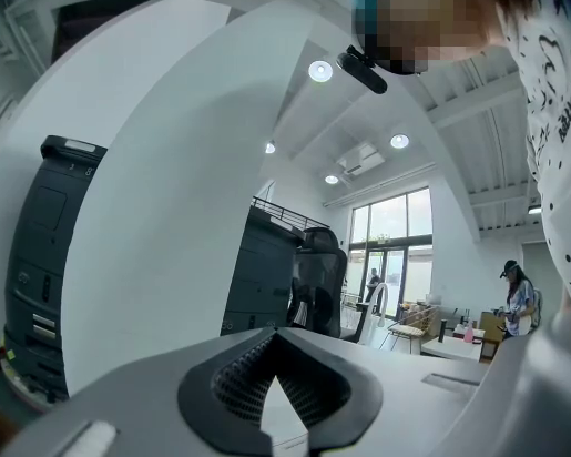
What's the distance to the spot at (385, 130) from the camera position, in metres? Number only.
4.356
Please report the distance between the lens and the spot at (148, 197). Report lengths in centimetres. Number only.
15.6
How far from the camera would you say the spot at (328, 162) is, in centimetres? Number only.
642.5
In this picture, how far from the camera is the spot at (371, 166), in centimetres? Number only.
570.2
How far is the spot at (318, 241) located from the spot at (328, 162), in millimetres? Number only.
6161
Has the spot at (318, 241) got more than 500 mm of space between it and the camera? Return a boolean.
True
